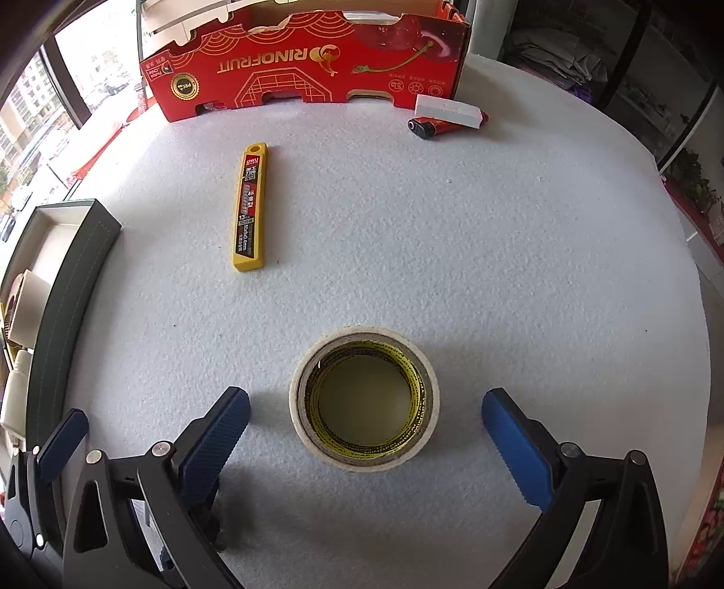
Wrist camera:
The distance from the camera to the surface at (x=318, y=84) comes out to 17 cm.
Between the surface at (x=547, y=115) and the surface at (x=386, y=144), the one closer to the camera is the surface at (x=386, y=144).
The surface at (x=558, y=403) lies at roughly 11 cm from the camera.
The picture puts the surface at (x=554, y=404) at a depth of 11 cm.
